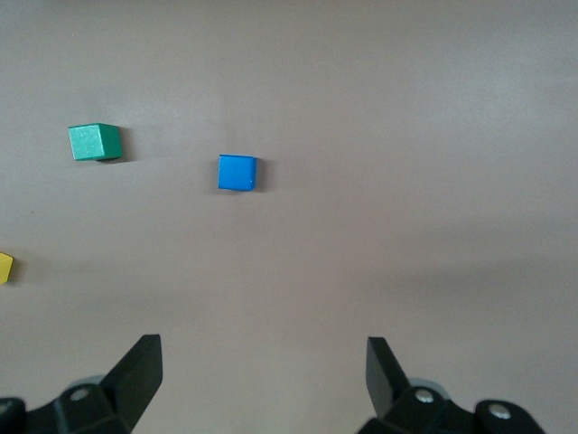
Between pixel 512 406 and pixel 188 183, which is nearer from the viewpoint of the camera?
pixel 512 406

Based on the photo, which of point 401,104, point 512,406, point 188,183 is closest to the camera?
point 512,406

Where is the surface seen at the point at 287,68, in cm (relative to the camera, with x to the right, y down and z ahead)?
(-0.6, -22.7, 52.7)

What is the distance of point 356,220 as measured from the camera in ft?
1.831

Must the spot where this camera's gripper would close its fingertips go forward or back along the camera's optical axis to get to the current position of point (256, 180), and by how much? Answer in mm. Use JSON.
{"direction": "forward", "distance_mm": 392}

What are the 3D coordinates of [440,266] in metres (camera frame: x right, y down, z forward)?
(0.241, 0.077, 0.563)

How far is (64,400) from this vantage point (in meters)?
0.104

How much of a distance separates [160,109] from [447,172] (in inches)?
18.06

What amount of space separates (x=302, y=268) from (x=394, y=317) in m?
0.174

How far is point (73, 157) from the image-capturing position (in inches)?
22.17

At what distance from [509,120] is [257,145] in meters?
0.385

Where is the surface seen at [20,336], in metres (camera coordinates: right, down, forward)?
(-0.484, 0.211, 0.618)

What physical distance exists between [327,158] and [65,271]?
0.484m

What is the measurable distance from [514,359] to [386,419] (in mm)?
625

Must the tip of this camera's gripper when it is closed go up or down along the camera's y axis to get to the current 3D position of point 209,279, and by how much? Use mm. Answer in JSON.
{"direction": "down", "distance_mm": 43}

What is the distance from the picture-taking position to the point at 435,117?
528 millimetres

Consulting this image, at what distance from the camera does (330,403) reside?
610 millimetres

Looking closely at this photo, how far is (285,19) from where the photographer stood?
0.517 metres

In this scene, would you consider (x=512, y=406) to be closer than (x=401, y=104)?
Yes

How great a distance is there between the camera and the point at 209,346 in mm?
604

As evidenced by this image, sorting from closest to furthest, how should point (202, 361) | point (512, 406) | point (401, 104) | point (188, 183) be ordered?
1. point (512, 406)
2. point (401, 104)
3. point (188, 183)
4. point (202, 361)

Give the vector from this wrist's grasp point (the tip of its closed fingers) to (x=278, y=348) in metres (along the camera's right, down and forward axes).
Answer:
(-0.011, 0.163, 0.435)

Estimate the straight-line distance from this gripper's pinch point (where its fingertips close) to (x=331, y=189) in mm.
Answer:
410

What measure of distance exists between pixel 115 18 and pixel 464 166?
58.2cm

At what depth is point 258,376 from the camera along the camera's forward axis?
0.609 meters

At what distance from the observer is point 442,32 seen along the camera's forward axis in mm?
509

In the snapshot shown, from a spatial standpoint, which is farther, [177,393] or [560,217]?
[177,393]
